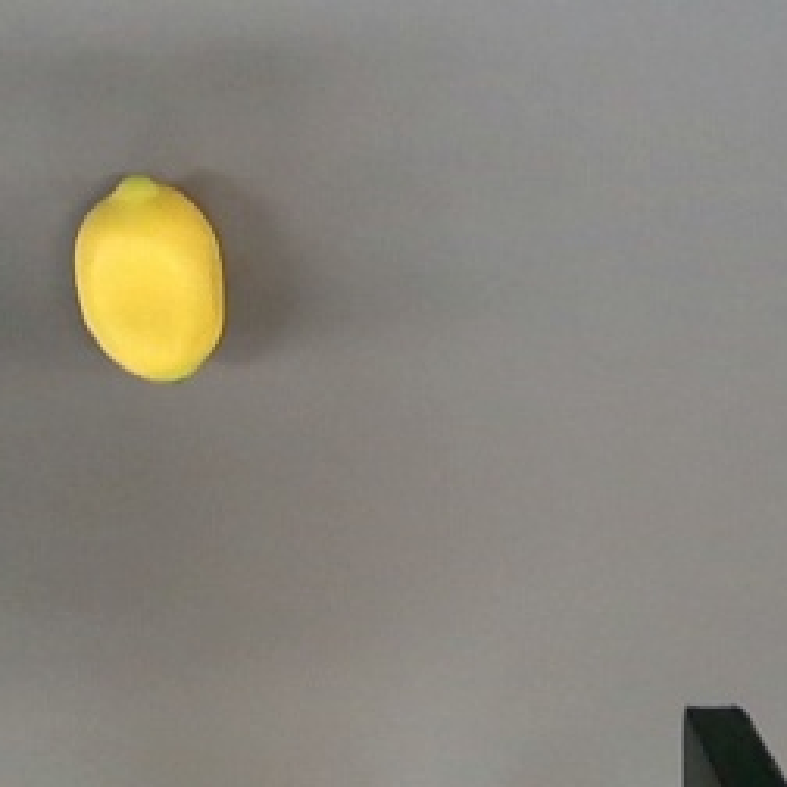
### Does a 10 centimeters opening suffice to grasp the lemon across its width? Yes or no?
Yes

### What distance separates the lemon from the camera, in centimetres? Roughly is fine.
49

### Along whichever side is longest, how long is the lemon, in centimetres? Roughly is fine.
9

